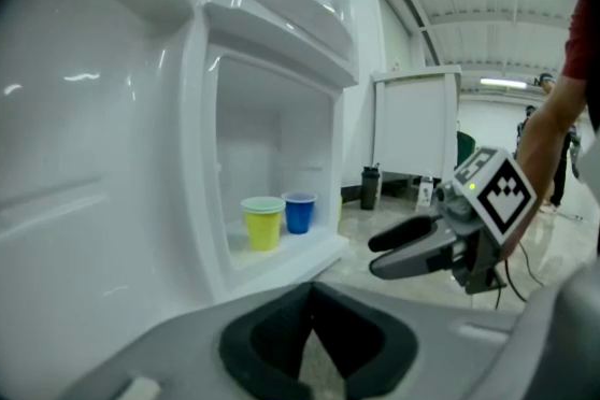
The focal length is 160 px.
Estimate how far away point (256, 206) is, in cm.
25.7
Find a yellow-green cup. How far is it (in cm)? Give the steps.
Pixel: (263, 223)
Edges: (246, 224), (281, 224)
Size in pixels = 281 − 246 = 35 px
Real size ≈ 5.8 cm
Depth = focal length × real size / size in pixels = 160 × 5.8 / 35 = 26.5 cm
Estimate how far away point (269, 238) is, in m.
0.271
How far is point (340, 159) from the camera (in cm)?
35.0
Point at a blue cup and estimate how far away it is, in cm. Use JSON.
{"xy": [299, 211], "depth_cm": 32.0}
